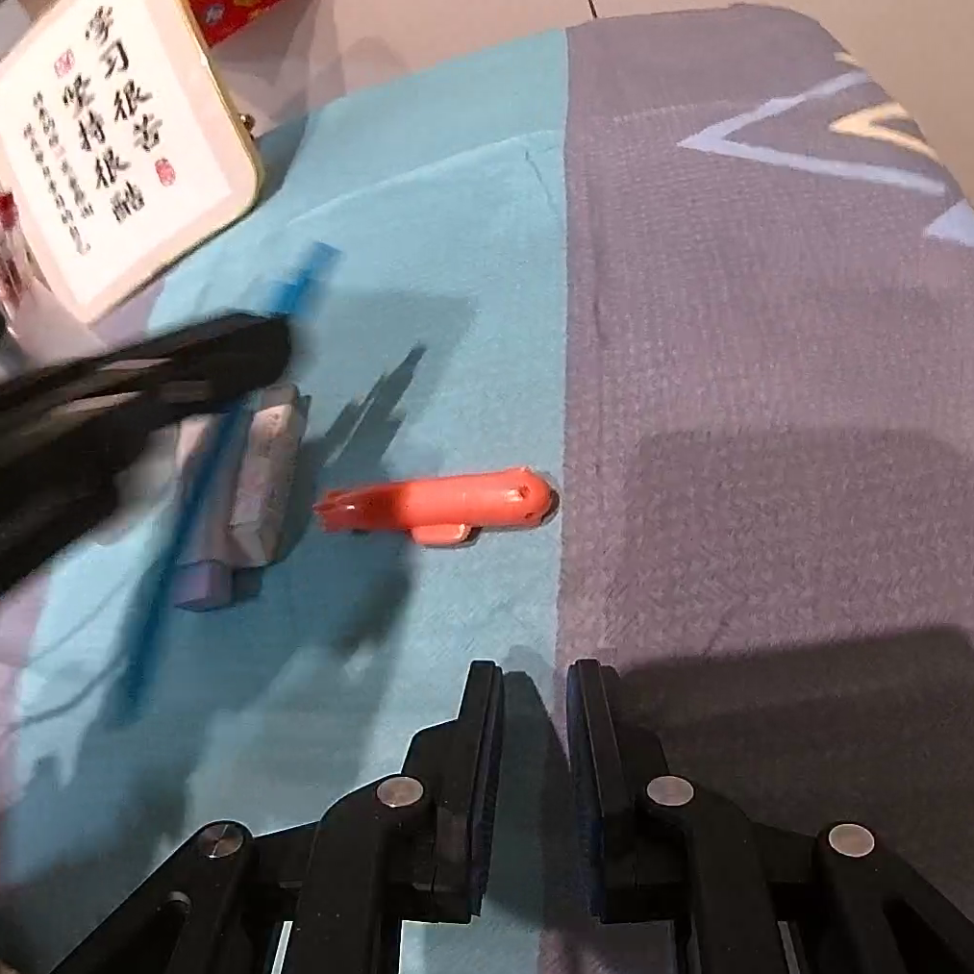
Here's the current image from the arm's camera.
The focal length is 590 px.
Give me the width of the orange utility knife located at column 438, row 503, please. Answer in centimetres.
1.8 centimetres wide.

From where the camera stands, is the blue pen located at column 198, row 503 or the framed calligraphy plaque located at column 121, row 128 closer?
It looks like the blue pen is nearer.

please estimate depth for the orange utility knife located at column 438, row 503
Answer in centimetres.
About 15.0 centimetres from the camera.

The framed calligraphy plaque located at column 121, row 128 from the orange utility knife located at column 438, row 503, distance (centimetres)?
I'd say 35.7 centimetres.

